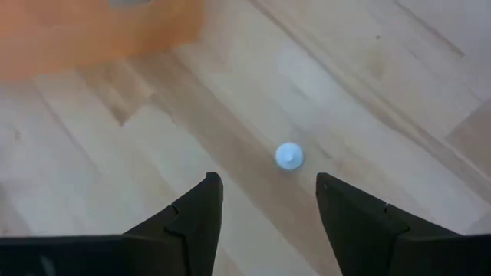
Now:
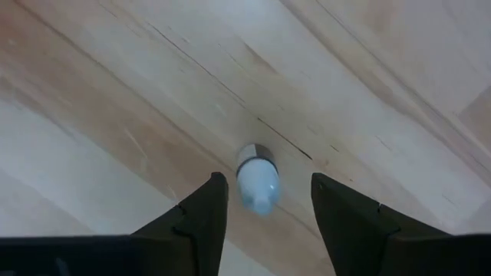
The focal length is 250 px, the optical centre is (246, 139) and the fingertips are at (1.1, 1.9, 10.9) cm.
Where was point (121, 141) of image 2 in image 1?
[208, 136]
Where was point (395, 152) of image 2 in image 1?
[395, 161]
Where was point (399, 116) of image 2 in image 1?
[397, 135]
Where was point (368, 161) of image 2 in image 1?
[374, 166]
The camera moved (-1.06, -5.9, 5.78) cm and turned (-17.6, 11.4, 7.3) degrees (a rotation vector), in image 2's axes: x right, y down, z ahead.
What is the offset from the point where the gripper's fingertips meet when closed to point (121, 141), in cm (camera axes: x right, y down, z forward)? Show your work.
Same point in image 1: (208, 136)
Lens distortion: small
With the camera's turn undone = (208, 136) rotated by (17.6, -11.4, -7.3) degrees = (146, 63)
Disparity in y = 63 - 141 = -78 px
Pixels from centre = 63 - 139 = -76 px
Depth = (focal length * move down - pixels from centre * move ahead) / disparity = (250 * (-5.9) - (-76) * 5.78) / (-78) = (-1475 - (-439.28)) / (-78) = -1035.72 / (-78) = 13.3 cm
Right of the camera = (x - centre x) * depth / focal length = (121 - 246) * 13.3 / 250 = -6.7 cm
Down from the camera = (y - centre y) * depth / focal length = (141 - 139) * 13.3 / 250 = 0.1 cm
From the fingertips = (right, down, depth) - fingertips = (-6.7, 0.1, 13.3) - (1.1, 1.9, 10.9) = (-7.8, -1.8, 2.4) cm
Between the fingers? no
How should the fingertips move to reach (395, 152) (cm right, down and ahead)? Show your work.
Same point in image 1: (395, 161)
Lens distortion: small
With the camera's turn undone = (395, 161) rotated by (17.6, -11.4, -7.3) degrees = (334, 70)
Disparity in y = 70 - 152 = -82 px
Pixels from centre = 70 - 139 = -69 px
Depth = (focal length * move down - pixels from centre * move ahead) / disparity = (250 * (-5.9) - (-69) * 5.78) / (-82) = (-1475 - (-398.82)) / (-82) = -1076.18 / (-82) = 13.1 cm
Right of the camera = (x - centre x) * depth / focal length = (395 - 246) * 13.1 / 250 = 7.8 cm
Down from the camera = (y - centre y) * depth / focal length = (152 - 139) * 13.1 / 250 = 0.7 cm
From the fingertips = (right, down, depth) - fingertips = (7.8, 0.7, 13.1) - (1.1, 1.9, 10.9) = (6.7, -1.2, 2.2) cm
Between the fingers? no
